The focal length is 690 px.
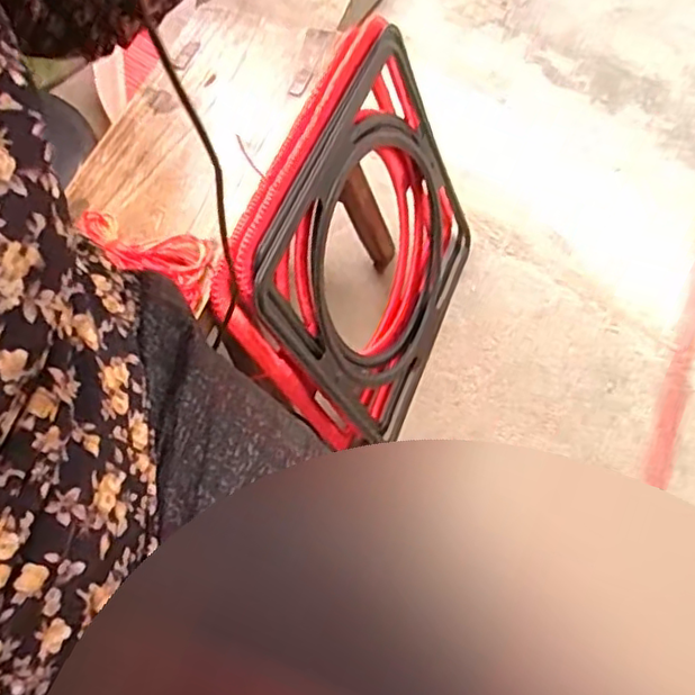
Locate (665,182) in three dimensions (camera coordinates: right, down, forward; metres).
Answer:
(0.478, -0.248, 1.031)

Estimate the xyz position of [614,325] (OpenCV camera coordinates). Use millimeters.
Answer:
(342, -28, 877)

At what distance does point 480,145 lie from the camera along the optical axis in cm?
108.8

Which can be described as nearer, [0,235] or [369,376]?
[0,235]

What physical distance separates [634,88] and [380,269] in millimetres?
570

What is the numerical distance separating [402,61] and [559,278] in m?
0.368

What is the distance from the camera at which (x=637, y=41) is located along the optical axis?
118.4 cm

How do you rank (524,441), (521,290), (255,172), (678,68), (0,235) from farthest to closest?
1. (678,68)
2. (521,290)
3. (524,441)
4. (255,172)
5. (0,235)

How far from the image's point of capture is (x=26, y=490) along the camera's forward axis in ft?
0.719

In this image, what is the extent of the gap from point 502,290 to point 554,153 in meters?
0.312

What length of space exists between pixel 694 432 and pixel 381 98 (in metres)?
0.522

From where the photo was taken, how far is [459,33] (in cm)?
122.4

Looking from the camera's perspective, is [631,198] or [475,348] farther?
[631,198]

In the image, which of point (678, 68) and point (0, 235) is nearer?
point (0, 235)

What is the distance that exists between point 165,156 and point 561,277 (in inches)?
21.42

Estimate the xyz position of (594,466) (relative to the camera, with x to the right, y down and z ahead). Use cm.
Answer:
(28.7, 13.8, 79.7)

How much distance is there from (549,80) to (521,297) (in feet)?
1.575

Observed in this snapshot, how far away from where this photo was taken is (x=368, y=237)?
85.7cm

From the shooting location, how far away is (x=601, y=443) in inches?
31.59

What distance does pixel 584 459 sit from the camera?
80.2 cm

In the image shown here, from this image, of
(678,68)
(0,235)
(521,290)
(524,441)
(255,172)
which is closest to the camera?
(0,235)

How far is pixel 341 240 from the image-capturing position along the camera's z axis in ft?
3.201

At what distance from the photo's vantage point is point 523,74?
1.176 metres
